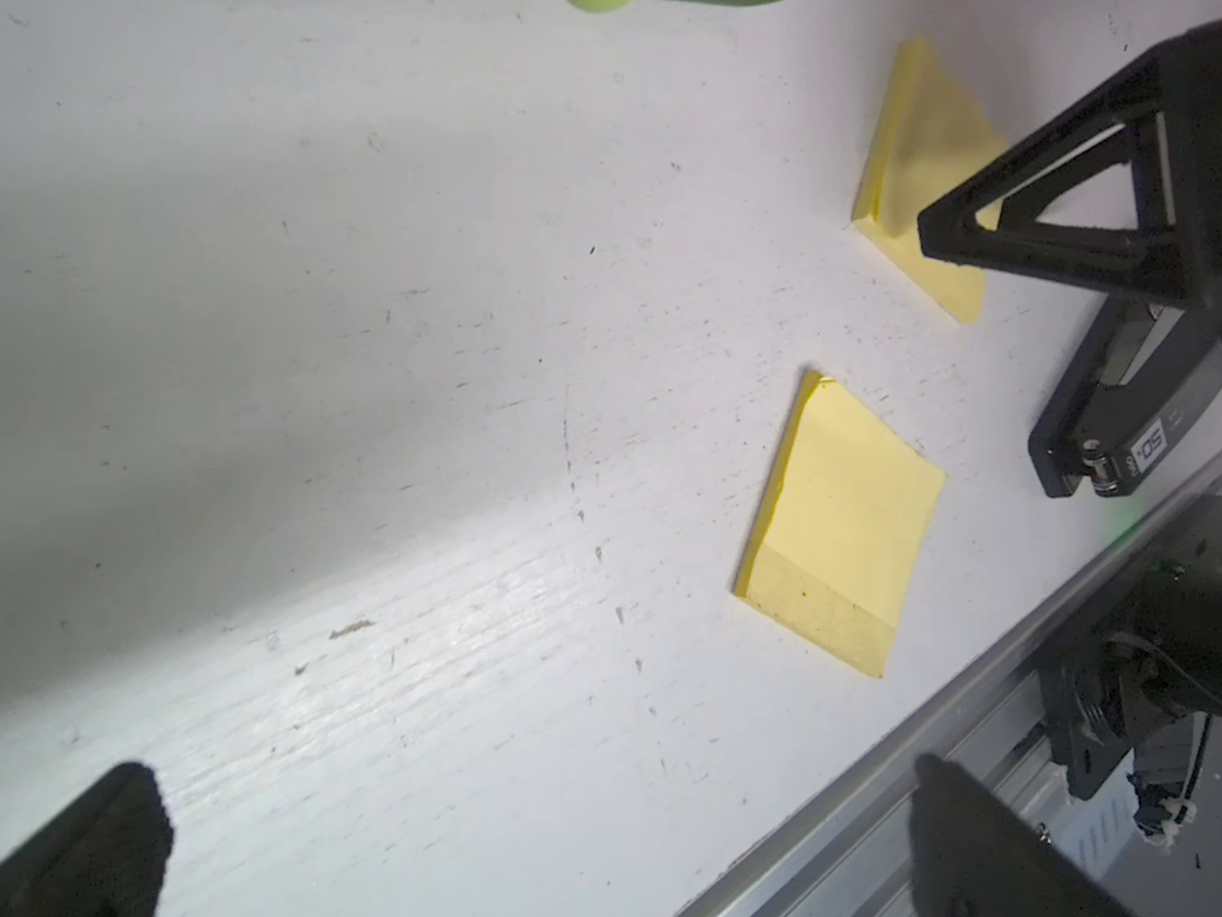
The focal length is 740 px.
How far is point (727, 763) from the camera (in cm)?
23.3
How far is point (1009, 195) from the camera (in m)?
0.251
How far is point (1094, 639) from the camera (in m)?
0.338
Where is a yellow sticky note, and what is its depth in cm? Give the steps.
Pixel: (853, 489)
Endpoints: (805, 637), (879, 418)
Size in pixels = sqrt((879 - 805)**2 + (637 - 418)**2) = 231 px
True size ~ 7.9 cm
Distance = focal length * true size / size in pixels = 740 * 7.9 / 231 = 25.3 cm
